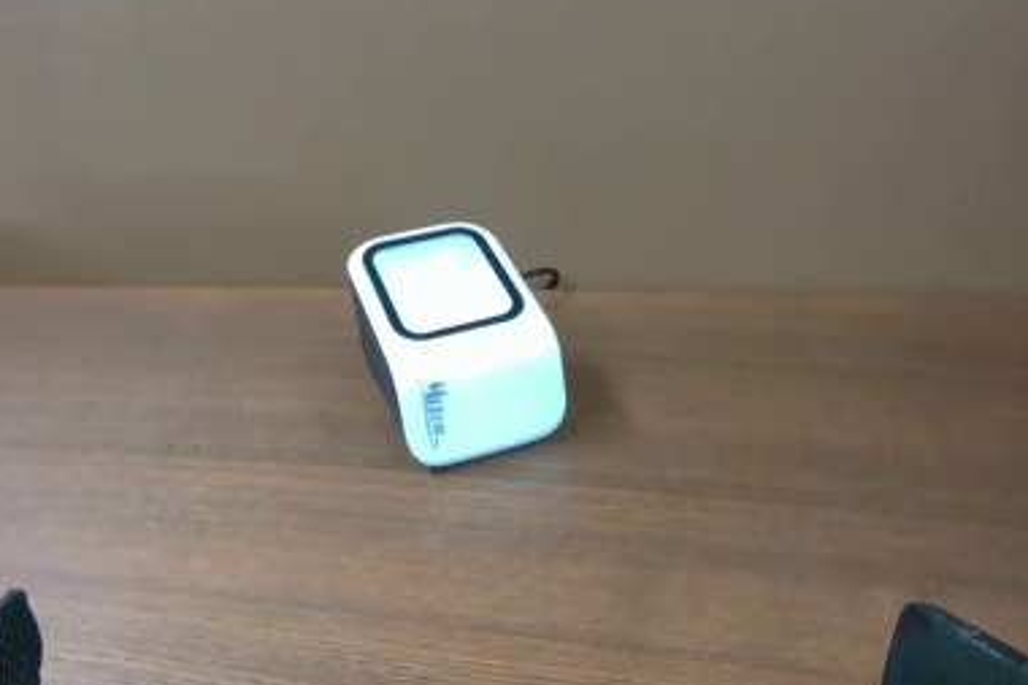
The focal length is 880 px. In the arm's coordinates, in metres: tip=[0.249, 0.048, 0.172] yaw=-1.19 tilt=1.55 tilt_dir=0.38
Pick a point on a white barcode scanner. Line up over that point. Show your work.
White barcode scanner: pixel (458, 345)
Spot straight below the gripper: below the image
Gap right in the image ≈ -0.015 m
Gap up in the image ≈ 0.325 m
Image right, in the arm's axes = (cos(yaw), sin(yaw)) = (cos(-1.19), sin(-1.19)) = (0.372, -0.928)
Image up, in the arm's axes = (-sin(yaw), cos(yaw)) = (0.928, 0.372)
Move = gap right × image right + gap up × image up = -0.015 × (0.372, -0.928) + 0.325 × (0.928, 0.372) = (0.296, 0.135) m
Goal = tip + move = (0.249, 0.048) + (0.296, 0.135) = (0.545, 0.183) m
Length of the move = √(0.296² + 0.135²) = 0.325 m
Already lined up (within 0.02 m)? 0.325 ≥ 0.02, so no
